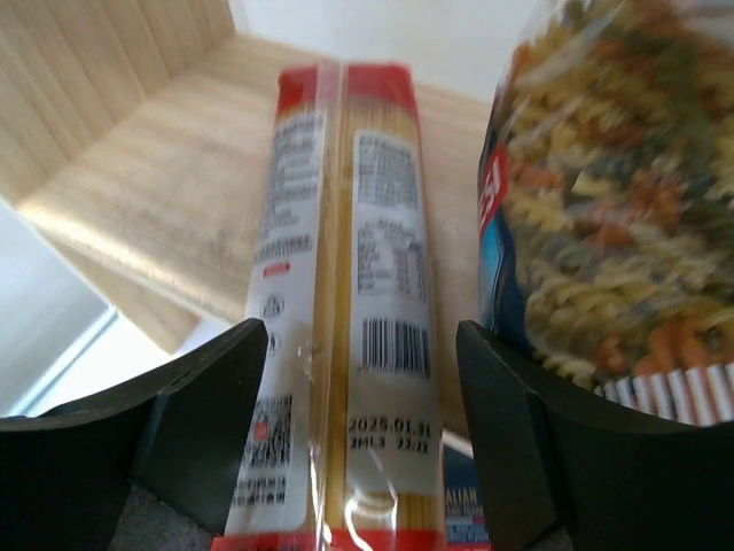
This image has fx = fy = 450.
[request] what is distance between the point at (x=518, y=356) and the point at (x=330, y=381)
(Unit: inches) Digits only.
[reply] 2.7
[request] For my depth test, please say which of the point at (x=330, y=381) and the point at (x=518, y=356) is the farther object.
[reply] point at (x=330, y=381)
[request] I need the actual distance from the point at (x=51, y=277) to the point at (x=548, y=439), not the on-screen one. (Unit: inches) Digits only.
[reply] 22.4
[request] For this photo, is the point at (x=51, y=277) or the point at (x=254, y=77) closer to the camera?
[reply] point at (x=254, y=77)
